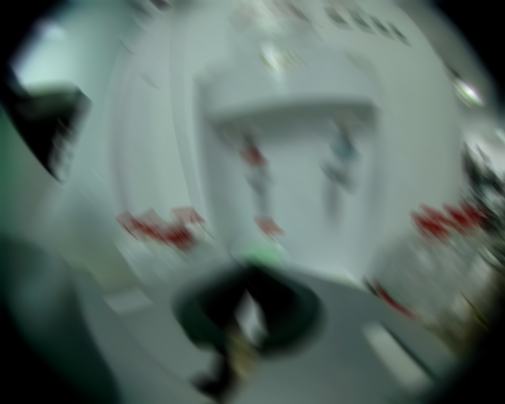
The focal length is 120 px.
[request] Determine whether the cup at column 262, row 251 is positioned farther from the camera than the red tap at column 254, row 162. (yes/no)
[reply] yes
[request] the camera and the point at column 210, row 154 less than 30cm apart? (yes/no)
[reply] yes
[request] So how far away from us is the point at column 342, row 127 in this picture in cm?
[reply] 11.0cm
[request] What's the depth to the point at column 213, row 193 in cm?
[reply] 20.4cm
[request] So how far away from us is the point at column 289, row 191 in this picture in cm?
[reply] 18.6cm
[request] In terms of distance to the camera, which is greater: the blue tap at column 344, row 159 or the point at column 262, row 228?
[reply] the point at column 262, row 228
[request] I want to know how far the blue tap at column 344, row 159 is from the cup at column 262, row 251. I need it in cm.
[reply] 18.9cm
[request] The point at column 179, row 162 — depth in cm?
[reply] 55.8cm
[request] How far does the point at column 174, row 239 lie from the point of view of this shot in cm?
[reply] 36.1cm
